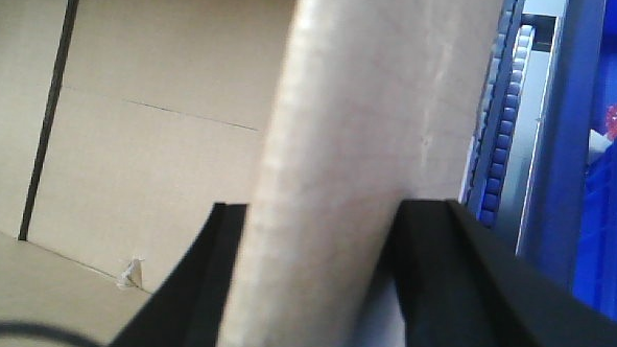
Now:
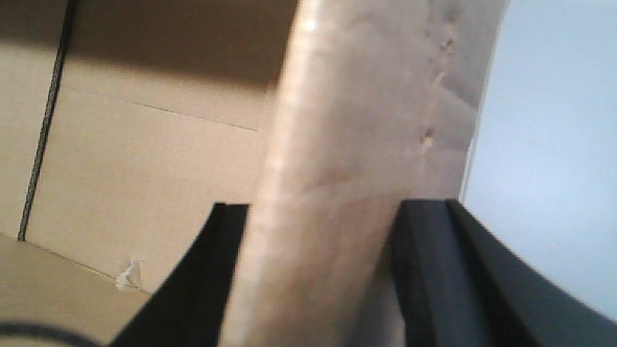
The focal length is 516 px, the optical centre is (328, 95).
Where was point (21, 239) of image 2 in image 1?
[22, 239]
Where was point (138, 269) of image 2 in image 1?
[139, 268]
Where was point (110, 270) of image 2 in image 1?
[110, 269]
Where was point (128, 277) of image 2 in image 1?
[129, 276]
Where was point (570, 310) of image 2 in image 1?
on the gripper
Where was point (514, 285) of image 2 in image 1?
on the gripper
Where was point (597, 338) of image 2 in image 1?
on the gripper
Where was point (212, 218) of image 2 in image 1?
on the gripper
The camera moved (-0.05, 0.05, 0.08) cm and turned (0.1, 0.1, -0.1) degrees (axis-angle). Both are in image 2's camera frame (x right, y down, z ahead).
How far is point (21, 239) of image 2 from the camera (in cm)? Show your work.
Match in image 1: (22, 239)
Lens distortion: small
Corrected for the turn = (22, 239) rotated by (-0.1, -0.1, 0.1) degrees = (20, 240)
Parallax in x = 20 - 21 = -1 px, too small to triangulate
Estimated depth ≈ 40.9 cm
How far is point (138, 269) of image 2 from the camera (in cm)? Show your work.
Match in image 1: (139, 268)
Lens distortion: small
Corrected for the turn = (139, 268) rotated by (-0.1, -0.1, 0.1) degrees = (138, 269)
Parallax in x = 138 - 138 = 0 px, too small to triangulate
Estimated depth ≈ 36.0 cm
